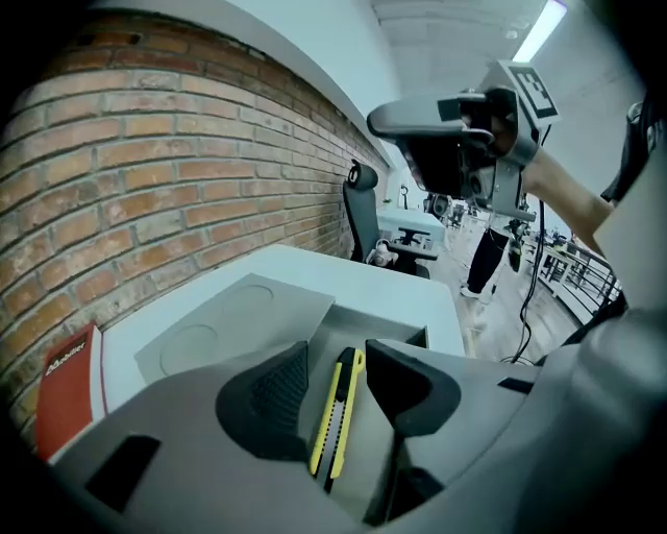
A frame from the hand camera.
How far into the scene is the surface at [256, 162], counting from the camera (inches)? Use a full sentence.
The camera sees the surface at [256, 162] at a depth of 16.1 inches.
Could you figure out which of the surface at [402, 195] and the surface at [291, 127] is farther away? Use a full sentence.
In terms of distance to the camera, between the surface at [402, 195] and the surface at [291, 127] the larger belongs to the surface at [402, 195].
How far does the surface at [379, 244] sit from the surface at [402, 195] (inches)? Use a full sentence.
Going straight from the surface at [402, 195] to the surface at [379, 244] covers 89.0 inches.
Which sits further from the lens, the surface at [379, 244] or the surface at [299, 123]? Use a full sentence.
Given the surface at [299, 123] and the surface at [379, 244], the farther one from the lens is the surface at [379, 244].
